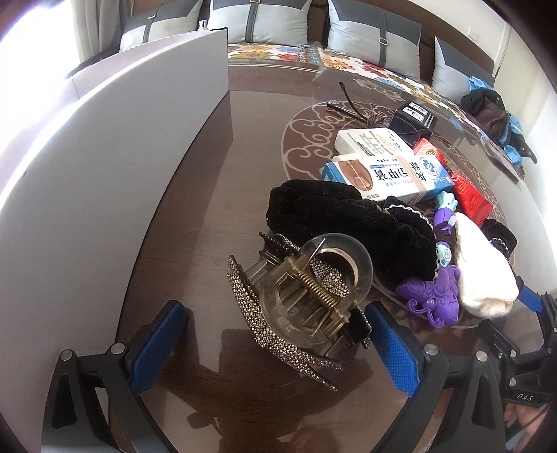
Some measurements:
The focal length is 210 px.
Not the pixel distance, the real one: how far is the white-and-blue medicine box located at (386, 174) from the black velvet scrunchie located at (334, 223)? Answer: 9.0 cm
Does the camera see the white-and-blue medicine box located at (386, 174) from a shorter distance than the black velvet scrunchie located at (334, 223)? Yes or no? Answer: no
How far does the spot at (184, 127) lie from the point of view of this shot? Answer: 15.5 cm
